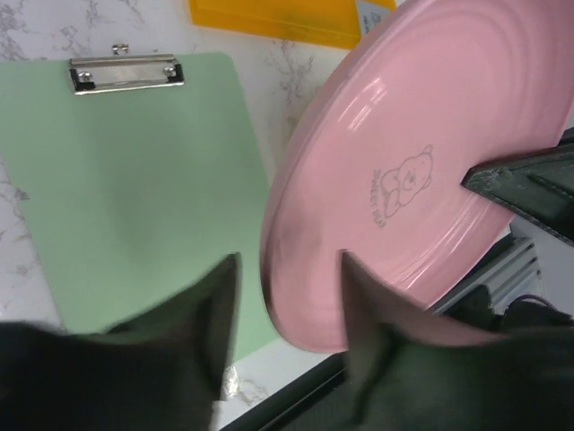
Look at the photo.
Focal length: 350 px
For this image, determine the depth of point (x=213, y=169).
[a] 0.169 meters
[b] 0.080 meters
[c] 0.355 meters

c

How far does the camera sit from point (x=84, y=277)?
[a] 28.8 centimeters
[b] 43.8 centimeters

a

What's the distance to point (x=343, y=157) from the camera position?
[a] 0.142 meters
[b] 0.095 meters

a

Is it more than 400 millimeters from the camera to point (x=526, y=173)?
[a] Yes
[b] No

b

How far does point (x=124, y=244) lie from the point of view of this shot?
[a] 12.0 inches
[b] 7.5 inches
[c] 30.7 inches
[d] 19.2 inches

a

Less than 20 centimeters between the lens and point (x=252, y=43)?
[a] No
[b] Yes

a

